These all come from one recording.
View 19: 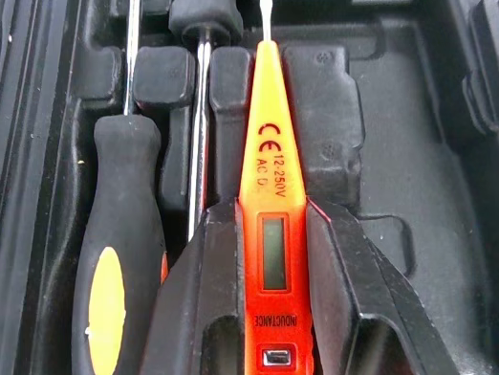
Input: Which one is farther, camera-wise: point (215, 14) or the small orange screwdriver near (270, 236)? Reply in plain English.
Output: Looks like point (215, 14).
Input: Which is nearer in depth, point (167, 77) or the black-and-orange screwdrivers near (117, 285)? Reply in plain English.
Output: Closer: the black-and-orange screwdrivers near (117, 285)
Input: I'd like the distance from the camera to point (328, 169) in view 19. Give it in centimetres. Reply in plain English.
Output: Estimated at 10.2 cm.
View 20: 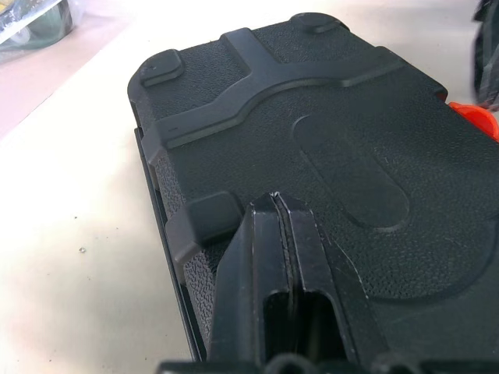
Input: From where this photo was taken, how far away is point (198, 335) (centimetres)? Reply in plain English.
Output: About 9.4 cm.
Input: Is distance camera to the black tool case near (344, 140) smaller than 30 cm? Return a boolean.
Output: True
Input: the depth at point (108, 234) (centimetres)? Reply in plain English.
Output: Depth: 16.2 cm.
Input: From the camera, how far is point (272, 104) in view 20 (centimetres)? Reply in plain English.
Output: The depth is 13.8 cm.
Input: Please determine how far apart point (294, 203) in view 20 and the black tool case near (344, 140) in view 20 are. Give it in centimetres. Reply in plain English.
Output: Roughly 5.5 cm in a straight line.
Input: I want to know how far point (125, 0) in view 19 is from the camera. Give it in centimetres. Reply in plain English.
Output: Roughly 13.1 cm from the viewpoint.
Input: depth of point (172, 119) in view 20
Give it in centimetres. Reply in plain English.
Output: Approximately 13.4 cm.
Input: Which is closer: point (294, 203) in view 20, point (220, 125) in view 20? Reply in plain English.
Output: Point (294, 203) in view 20 is nearer.
